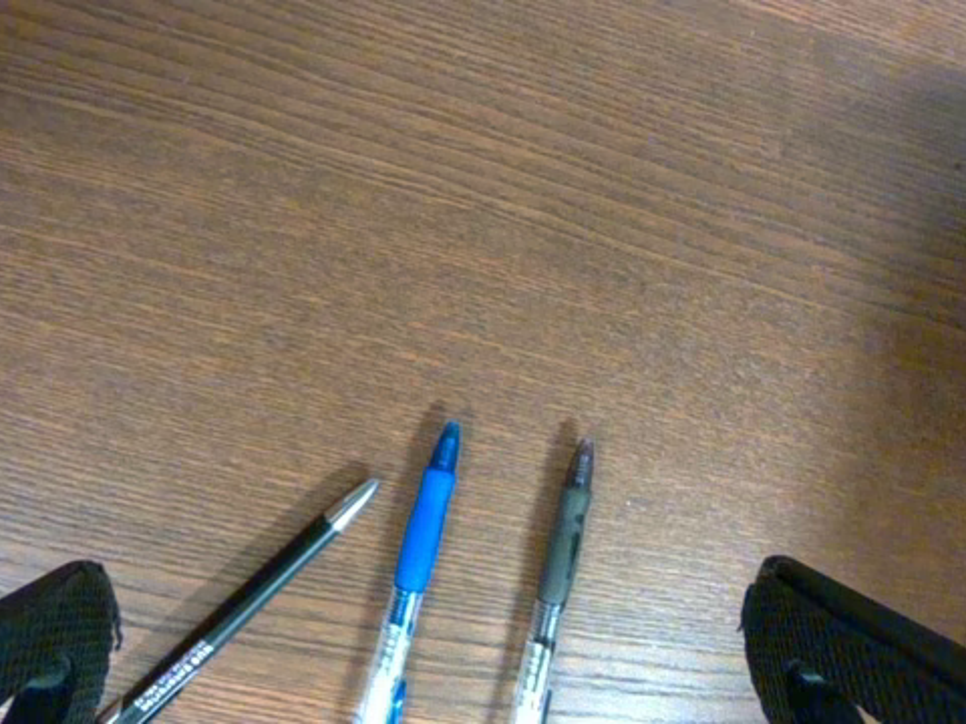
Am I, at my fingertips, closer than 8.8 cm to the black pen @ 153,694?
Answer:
No
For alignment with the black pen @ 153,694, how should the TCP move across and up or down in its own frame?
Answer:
Left by 9.0 cm / down by 11.3 cm
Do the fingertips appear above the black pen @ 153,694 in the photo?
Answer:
Yes
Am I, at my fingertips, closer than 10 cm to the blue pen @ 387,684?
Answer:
No
